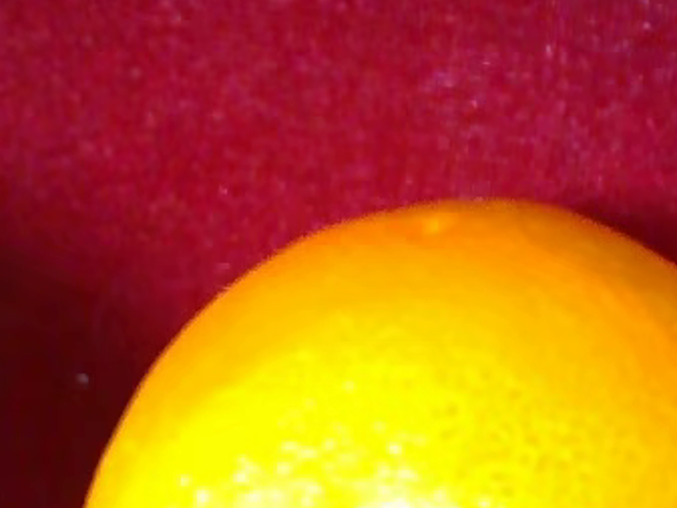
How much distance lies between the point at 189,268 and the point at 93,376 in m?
0.02

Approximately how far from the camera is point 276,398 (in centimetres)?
9.6

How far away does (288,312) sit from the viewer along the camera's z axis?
10.2 cm

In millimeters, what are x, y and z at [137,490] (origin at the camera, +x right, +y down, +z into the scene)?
(-17, 20, 101)

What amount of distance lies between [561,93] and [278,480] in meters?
0.07

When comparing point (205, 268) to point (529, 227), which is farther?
point (205, 268)

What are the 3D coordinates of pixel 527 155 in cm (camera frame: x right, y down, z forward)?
(2.3, -1.2, 15.0)

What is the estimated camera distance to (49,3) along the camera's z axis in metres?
0.15

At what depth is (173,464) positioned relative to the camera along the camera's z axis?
0.325ft

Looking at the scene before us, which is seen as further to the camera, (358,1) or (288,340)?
(358,1)

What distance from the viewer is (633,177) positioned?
0.15 meters

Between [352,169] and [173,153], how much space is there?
0.02 metres

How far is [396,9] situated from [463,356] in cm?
6.4

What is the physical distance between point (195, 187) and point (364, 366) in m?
0.06

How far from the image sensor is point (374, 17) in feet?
0.48

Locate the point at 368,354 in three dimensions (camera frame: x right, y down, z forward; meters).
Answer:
(0.002, 0.008, 0.096)

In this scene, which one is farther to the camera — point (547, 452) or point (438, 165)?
point (438, 165)

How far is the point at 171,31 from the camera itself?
0.15 m

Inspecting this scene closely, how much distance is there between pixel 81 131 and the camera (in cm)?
15.3

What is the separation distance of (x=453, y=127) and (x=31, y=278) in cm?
5.7

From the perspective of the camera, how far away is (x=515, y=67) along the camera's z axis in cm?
14.7
